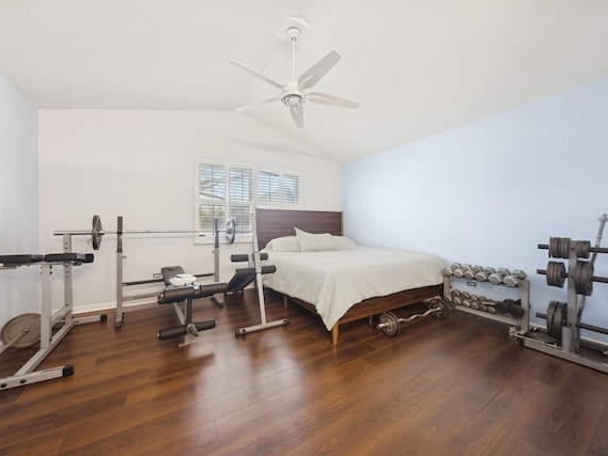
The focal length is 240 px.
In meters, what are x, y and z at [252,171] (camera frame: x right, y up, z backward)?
(-0.94, 1.02, -4.28)

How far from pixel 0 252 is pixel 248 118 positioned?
3527 mm

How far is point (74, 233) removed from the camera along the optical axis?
101 inches

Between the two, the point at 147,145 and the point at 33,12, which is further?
the point at 147,145

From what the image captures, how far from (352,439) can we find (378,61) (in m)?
3.15

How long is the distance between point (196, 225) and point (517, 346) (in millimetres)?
4198

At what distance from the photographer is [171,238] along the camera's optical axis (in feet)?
11.7

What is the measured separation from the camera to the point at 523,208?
9.22ft

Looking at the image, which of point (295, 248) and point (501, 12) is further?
point (295, 248)

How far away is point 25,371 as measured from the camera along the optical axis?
1643mm

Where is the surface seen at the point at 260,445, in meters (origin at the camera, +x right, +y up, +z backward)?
(-0.23, -1.12, -1.22)

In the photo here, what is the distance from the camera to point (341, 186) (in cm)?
542

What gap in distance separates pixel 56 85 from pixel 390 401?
163 inches

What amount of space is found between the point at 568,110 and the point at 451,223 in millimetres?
1602

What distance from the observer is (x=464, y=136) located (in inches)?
130

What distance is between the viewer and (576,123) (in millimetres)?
2452

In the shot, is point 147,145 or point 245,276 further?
point 147,145

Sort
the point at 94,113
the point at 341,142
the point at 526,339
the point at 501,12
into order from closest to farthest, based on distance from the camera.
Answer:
the point at 501,12 → the point at 526,339 → the point at 94,113 → the point at 341,142

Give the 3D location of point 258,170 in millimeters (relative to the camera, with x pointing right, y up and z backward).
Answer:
(-852, 1057, -4341)

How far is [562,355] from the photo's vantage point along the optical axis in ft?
6.89

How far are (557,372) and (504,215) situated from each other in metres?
1.71

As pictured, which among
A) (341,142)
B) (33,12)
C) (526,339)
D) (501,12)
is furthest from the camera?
(341,142)

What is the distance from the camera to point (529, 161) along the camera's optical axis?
275cm
